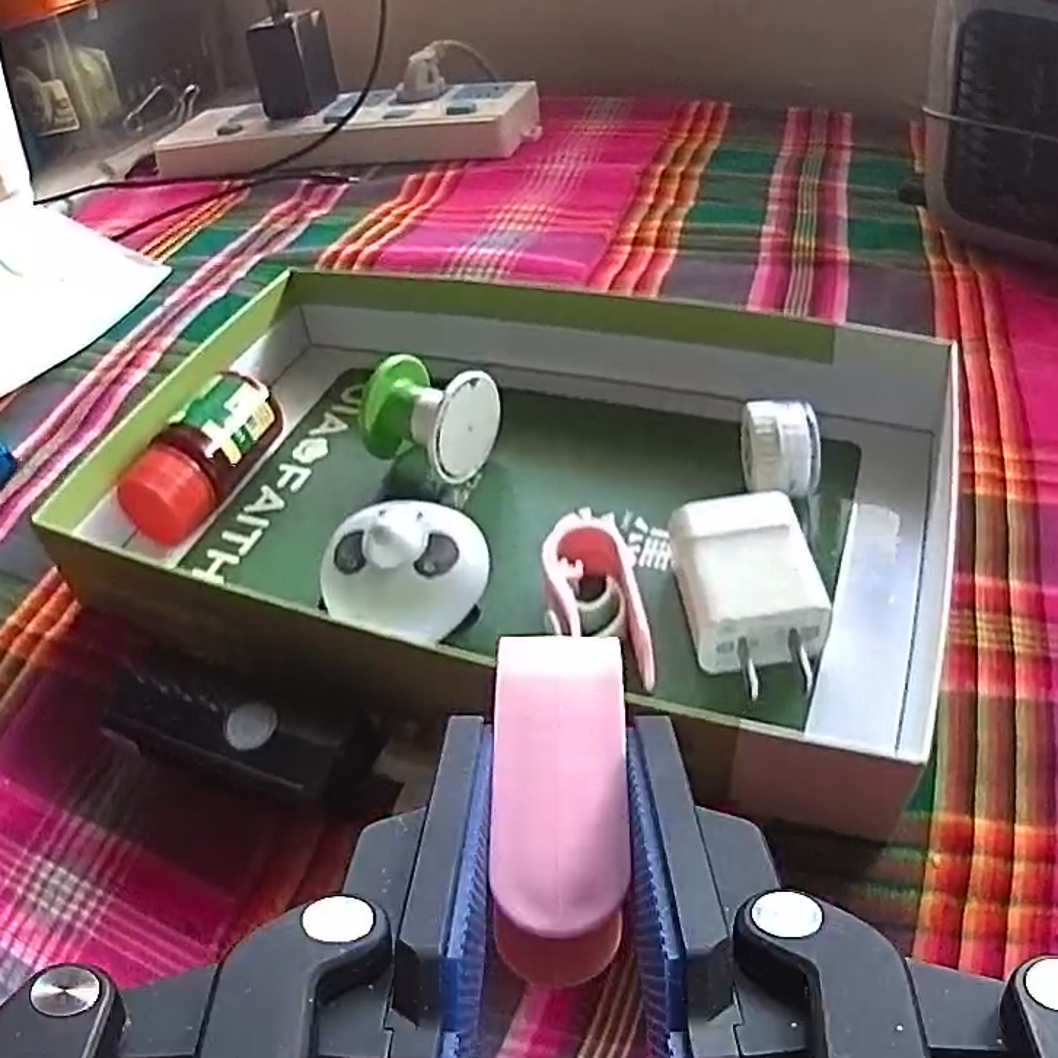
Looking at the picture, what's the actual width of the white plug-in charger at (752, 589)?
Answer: roughly 3.4 centimetres
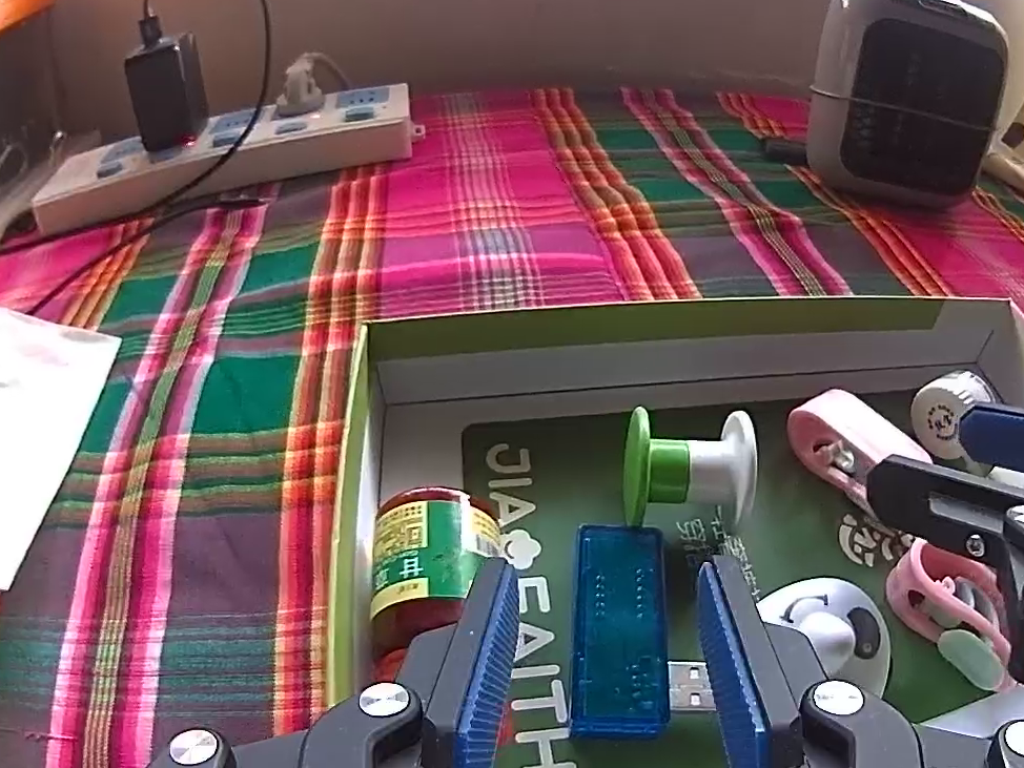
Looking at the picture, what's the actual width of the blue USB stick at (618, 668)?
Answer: roughly 2.2 centimetres
